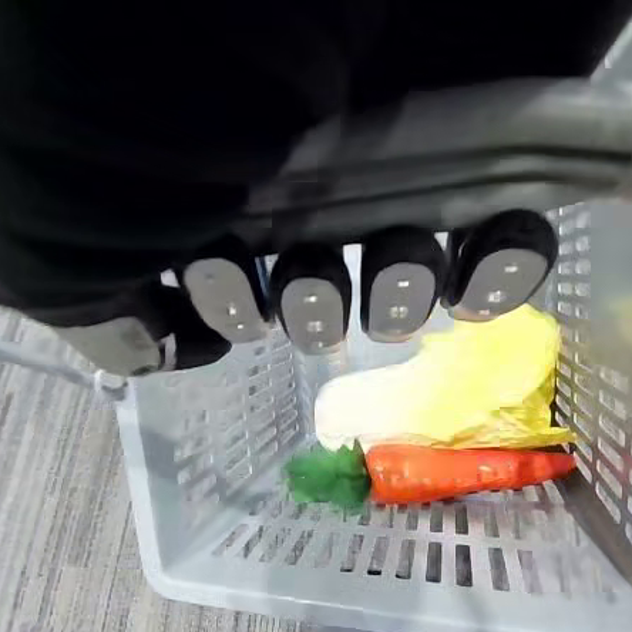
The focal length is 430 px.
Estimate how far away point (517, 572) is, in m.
0.24
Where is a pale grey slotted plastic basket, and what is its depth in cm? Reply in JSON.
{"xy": [599, 568], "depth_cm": 23.8}
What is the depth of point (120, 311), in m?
0.08
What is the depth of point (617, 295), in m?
0.25
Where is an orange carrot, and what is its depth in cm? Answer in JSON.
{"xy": [407, 473], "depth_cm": 32.0}
